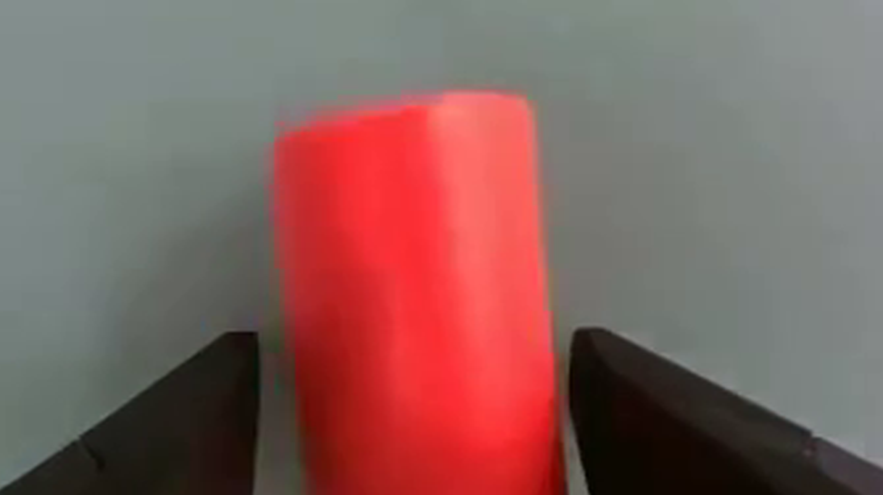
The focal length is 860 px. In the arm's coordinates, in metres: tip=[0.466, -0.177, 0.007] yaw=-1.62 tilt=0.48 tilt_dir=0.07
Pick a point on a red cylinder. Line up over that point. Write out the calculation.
Red cylinder: at (407, 180)
Spot straight below the gripper: (435, 375)
Offset right in the image ≈ -0.003 m
Offset up in the image ≈ 0.021 m
Image right, in the arm's axes = (cos(yaw), sin(yaw)) = (cos(-1.62), sin(-1.62)) = (-0.049, -0.999)
Image up, in the arm's axes = (-sin(yaw), cos(yaw)) = (0.999, -0.049)
Move = offset right × image right + offset up × image up = -0.003 × (-0.049, -0.999) + 0.021 × (0.999, -0.049) = (0.021, 0.002) m
Target = tip + move = (0.466, -0.177) + (0.021, 0.002) = (0.487, -0.175) m
Distance to move = √(0.021² + 0.002²) = 0.021 m
Lined up before the move (within 0.02 m)? 0.021 ≥ 0.02, so no
